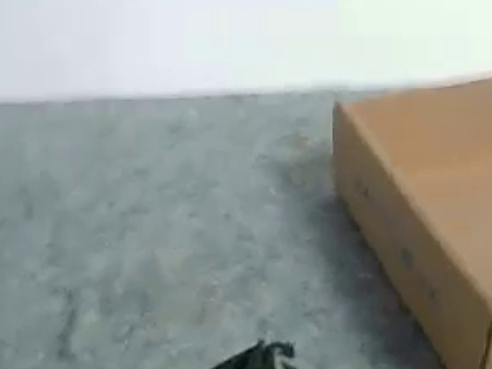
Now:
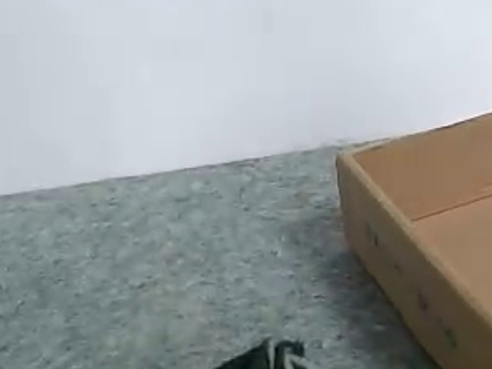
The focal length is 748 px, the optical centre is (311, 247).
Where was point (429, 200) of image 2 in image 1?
[424, 155]
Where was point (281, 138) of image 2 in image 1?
[280, 77]
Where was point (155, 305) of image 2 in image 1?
[143, 231]
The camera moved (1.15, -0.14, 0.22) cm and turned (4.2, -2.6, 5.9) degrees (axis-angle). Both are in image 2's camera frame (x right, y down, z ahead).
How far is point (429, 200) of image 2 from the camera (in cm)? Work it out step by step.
Same point in image 1: (424, 155)
Lens distortion: small
With the camera's turn undone = (424, 155) rotated by (-4.2, 2.6, -5.9) degrees = (451, 197)
Parallax in x = 451 − 429 = 22 px
Pixels from centre = 451 − 311 = 140 px
Depth = (focal length × move right − pixels from centre × move ahead) ÷ parallax = (748 × 1.15 − 140 × 0.22) ÷ 22 = (860.2 − 30.8) ÷ 22 = 829.4 ÷ 22 = 37.7 cm
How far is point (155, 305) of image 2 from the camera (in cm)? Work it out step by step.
Same point in image 1: (143, 231)
Lens distortion: small
With the camera's turn undone = (143, 231) rotated by (-4.2, 2.6, -5.9) degrees = (180, 301)
Parallax in x = 180 − 155 = 25 px
Pixels from centre = 180 − 311 = -131 px
Depth = (focal length × move right − pixels from centre × move ahead) ÷ parallax = (748 × 1.15 − (-131) × 0.22) ÷ 25 = (860.2 − (-28.82)) ÷ 25 = 889.02 ÷ 25 = 35.6 cm
